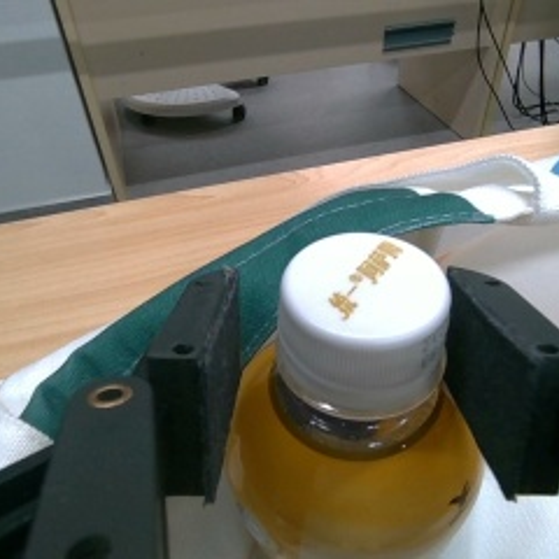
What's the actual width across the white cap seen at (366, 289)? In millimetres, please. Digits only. 23
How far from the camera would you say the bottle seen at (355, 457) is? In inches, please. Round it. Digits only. 3
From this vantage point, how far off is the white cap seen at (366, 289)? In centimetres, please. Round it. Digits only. 7
